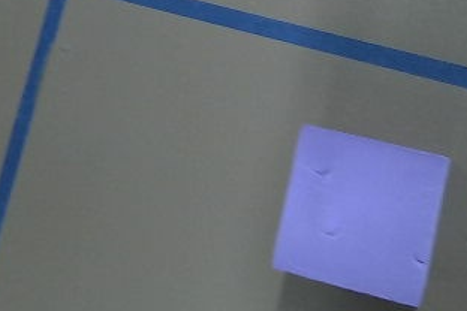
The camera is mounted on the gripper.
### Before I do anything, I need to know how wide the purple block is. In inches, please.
2.4 inches

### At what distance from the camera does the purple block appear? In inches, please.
11.1 inches

